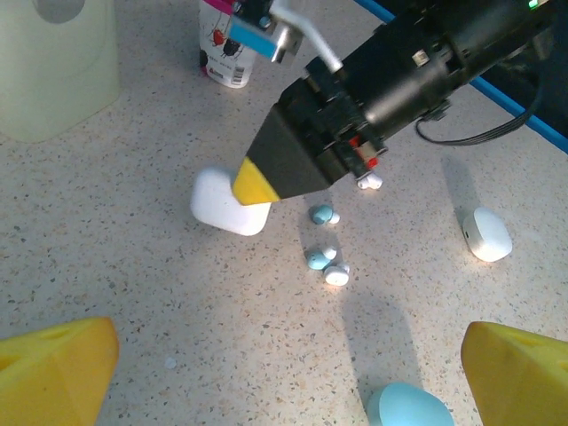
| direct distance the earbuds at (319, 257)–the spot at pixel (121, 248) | 16.2 cm |
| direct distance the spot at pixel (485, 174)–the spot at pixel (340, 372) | 35.2 cm |
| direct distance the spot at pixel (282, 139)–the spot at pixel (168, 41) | 32.3 cm |
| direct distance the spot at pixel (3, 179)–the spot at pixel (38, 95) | 7.3 cm |
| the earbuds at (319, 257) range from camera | 29.9 cm |
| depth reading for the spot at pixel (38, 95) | 27.2 cm |
